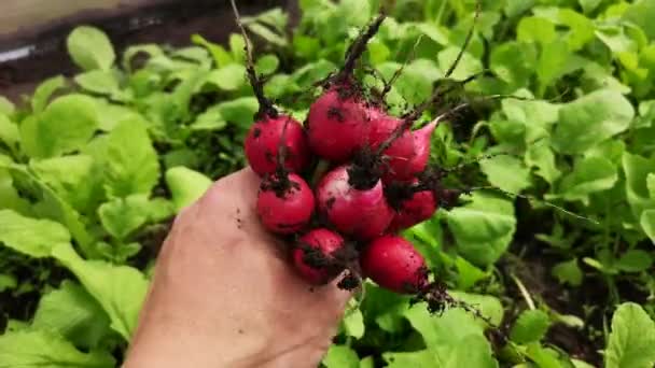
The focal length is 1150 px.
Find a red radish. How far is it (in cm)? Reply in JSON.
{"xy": [342, 107], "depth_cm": 55.5}
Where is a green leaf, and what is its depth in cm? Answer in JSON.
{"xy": [109, 287], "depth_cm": 71.8}
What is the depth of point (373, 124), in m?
0.570
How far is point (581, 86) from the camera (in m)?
0.929
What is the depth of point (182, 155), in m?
0.871
